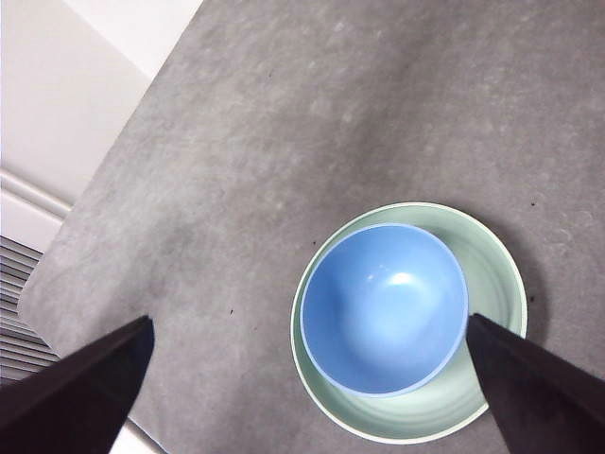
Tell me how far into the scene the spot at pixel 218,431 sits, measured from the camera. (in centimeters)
41
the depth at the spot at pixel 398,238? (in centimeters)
36
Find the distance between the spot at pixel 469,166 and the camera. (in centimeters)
41
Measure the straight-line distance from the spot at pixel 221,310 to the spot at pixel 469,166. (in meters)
0.30
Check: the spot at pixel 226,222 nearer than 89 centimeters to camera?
Yes
